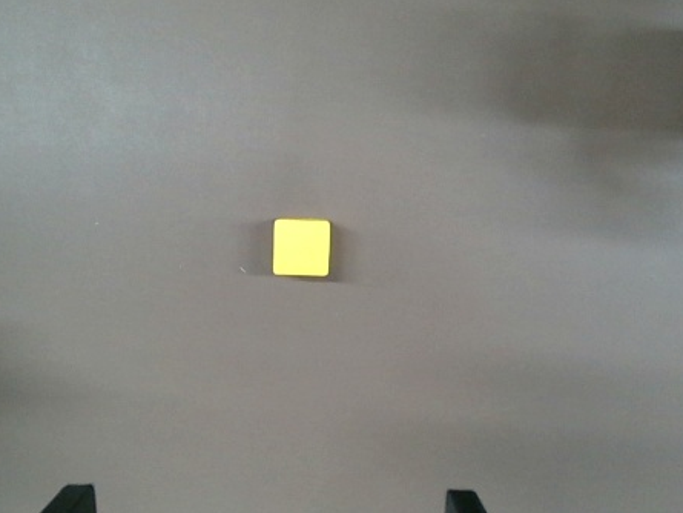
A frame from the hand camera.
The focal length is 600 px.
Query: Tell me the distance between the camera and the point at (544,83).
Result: 57.2 cm
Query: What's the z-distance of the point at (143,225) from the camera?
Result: 57.3 cm
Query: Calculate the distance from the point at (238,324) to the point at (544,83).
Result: 37.1 cm
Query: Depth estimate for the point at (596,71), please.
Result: 57.3 cm
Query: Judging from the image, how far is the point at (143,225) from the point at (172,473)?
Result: 25.7 cm
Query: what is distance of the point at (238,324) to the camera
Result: 58.4 cm
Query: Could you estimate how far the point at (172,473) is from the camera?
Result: 59.6 cm
